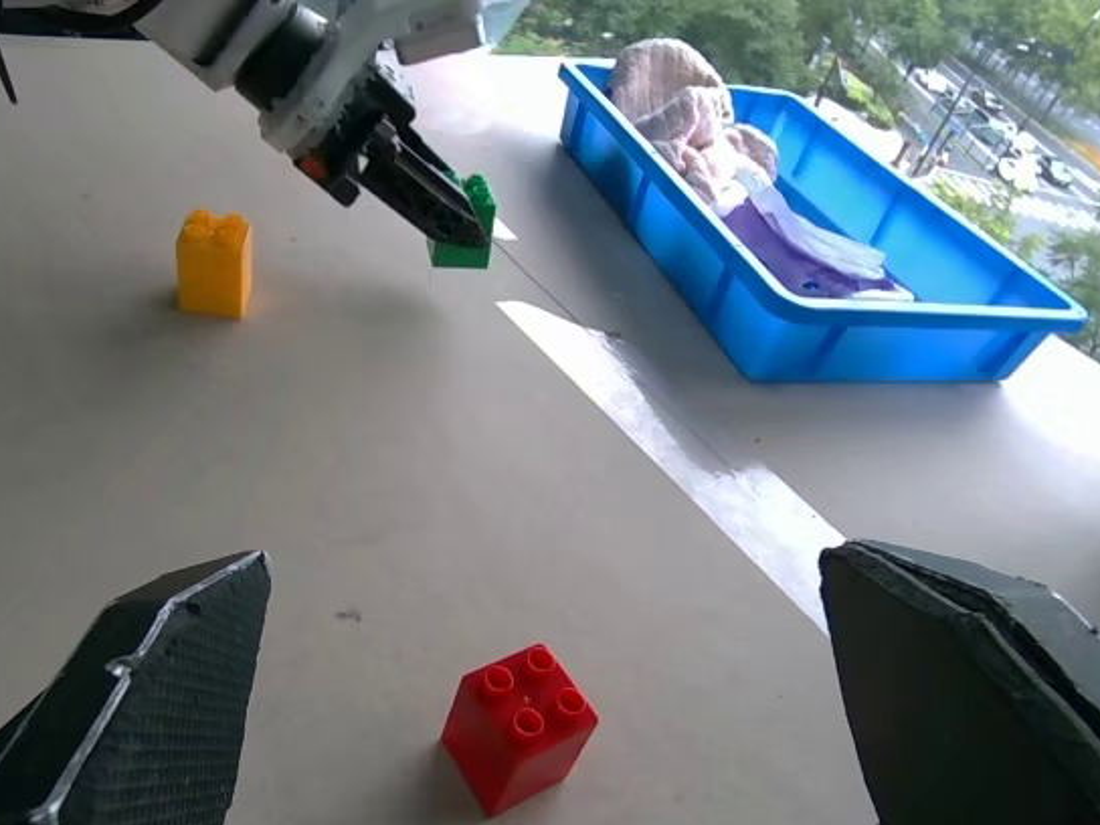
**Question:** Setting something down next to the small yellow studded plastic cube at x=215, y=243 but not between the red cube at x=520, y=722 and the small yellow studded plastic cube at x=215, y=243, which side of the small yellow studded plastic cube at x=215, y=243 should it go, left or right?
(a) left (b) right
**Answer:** (a) left

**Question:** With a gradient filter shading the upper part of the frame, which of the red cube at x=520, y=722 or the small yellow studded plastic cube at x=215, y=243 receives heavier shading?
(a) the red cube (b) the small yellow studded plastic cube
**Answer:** (b) the small yellow studded plastic cube

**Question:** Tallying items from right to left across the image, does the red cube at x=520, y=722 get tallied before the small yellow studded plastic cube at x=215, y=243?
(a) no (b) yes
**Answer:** (b) yes

